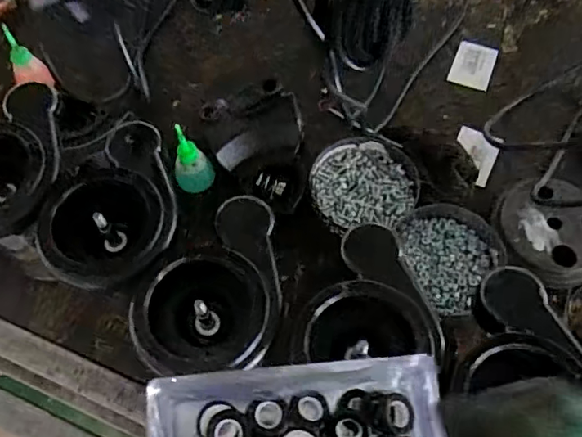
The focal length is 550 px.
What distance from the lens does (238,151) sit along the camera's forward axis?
68.7cm

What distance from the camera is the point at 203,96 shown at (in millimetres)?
792

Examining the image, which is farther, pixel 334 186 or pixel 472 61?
pixel 472 61

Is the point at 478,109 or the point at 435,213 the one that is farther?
the point at 478,109

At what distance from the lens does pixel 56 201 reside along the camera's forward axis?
50.1 centimetres

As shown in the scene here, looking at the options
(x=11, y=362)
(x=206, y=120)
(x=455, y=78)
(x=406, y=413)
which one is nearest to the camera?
(x=406, y=413)

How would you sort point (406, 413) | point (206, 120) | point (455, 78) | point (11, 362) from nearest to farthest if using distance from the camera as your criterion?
point (406, 413) < point (11, 362) < point (206, 120) < point (455, 78)

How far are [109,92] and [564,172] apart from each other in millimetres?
603

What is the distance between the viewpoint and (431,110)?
2.461ft

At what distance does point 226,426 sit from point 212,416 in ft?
0.034

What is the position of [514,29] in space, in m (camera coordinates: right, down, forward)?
(0.334, -0.283, 0.821)

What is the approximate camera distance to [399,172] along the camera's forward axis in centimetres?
69.0

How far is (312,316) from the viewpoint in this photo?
1.442ft

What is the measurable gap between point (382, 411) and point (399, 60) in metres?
0.570

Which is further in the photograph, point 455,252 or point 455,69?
point 455,69

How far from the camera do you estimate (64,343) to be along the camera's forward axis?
63.0cm

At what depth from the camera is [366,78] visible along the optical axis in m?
0.771

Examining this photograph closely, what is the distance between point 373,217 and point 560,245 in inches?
8.42

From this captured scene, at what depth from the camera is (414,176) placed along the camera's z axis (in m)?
0.681

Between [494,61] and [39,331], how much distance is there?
70.2 centimetres

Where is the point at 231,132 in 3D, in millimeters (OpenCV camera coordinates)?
(-74, -106, 681)

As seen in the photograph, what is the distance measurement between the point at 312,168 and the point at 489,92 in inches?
11.33

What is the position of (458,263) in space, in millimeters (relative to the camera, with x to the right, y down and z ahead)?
(194, 53, 635)
